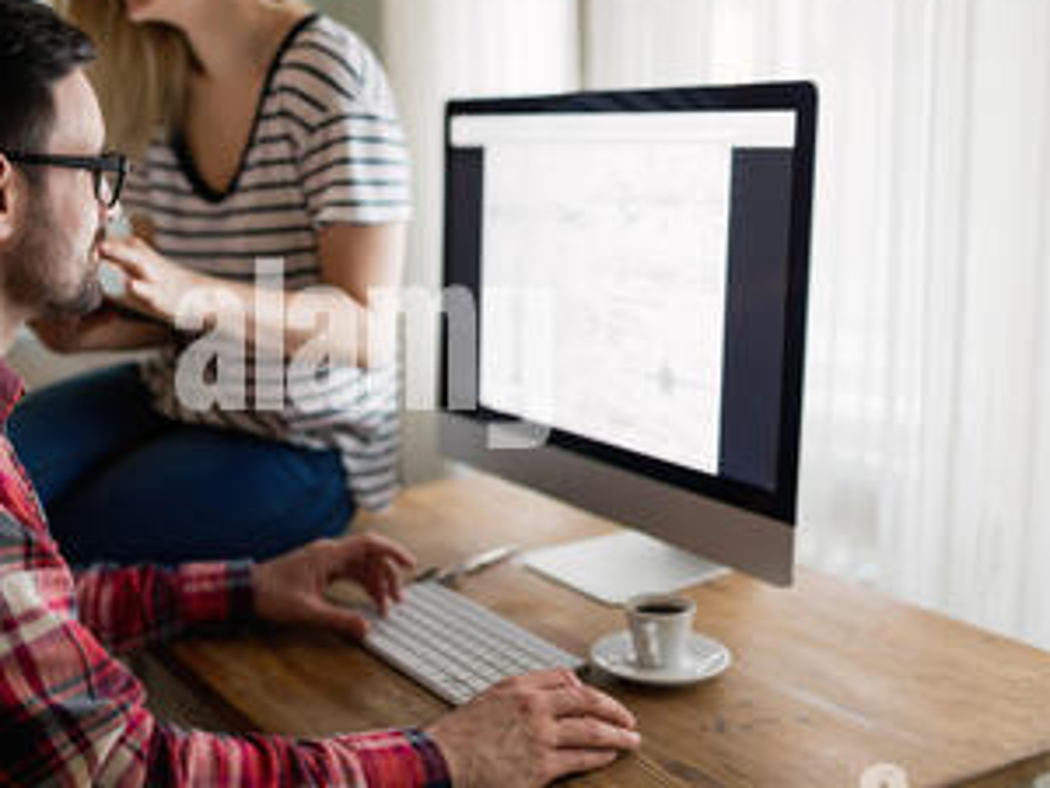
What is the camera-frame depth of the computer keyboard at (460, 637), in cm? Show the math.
Edge pixels: (410, 584), (570, 670)
Actual span parallel to the image plane ≈ 17.4 cm
Span in pixels = √((570 − 410)² + (670 − 584)²) = 182 px
Focal length ≈ 1320 px
Depth = focal length × actual span / span in pixels = 1320 × 17.4 / 182 = 126.2 cm
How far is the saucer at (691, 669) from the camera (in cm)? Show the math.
Edge pixels: (587, 657), (733, 661)
Actual span parallel to the image plane ≈ 13.3 cm
Span in pixels = √((733 − 587)² + (661 − 657)²) = 146 px
Depth = focal length × actual span / span in pixels = 1320 × 13.3 / 146 = 120.2 cm
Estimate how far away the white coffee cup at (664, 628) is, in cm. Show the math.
Edge pixels: (660, 594), (660, 672)
Actual span parallel to the image plane ≈ 6.9 cm
Span in pixels = 672 − 594 = 78 px
Depth = focal length × actual span / span in pixels = 1320 × 6.9 / 78 = 116.8 cm
